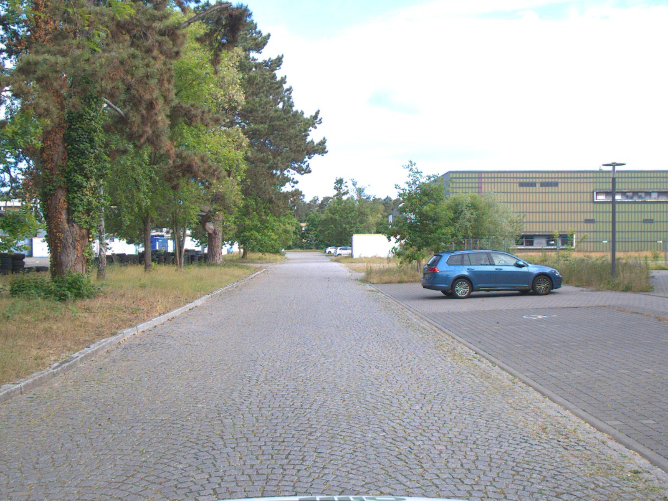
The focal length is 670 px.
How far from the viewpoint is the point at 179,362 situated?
30.4 ft

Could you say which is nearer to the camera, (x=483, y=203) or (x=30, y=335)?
(x=30, y=335)

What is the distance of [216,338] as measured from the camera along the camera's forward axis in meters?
11.6

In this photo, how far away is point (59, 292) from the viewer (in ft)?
48.7

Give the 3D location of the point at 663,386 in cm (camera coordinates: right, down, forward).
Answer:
(389, 153, 807)

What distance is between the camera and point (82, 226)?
15717 millimetres

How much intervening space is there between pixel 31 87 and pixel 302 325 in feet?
21.6

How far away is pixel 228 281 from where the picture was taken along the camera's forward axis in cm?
2925

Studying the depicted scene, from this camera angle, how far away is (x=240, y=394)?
7.37 m

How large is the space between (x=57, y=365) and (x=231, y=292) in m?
16.5

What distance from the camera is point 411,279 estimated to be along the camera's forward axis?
31.5 metres

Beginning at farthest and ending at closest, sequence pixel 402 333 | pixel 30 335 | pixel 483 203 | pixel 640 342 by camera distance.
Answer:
1. pixel 483 203
2. pixel 402 333
3. pixel 640 342
4. pixel 30 335

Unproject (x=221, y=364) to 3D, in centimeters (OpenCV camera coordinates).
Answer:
(-154, 148, 915)

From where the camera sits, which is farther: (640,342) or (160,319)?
(160,319)

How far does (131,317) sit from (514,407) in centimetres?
913

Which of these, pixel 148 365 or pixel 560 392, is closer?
pixel 560 392

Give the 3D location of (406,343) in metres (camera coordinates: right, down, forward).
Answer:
(1.25, 1.51, 11.56)

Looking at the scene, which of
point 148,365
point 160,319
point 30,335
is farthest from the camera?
point 160,319

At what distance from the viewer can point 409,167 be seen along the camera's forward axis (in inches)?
1315

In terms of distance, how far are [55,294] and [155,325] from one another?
8.47ft

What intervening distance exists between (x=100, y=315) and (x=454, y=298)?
11999mm

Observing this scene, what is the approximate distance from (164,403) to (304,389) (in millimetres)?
1537

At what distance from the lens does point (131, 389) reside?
753 cm
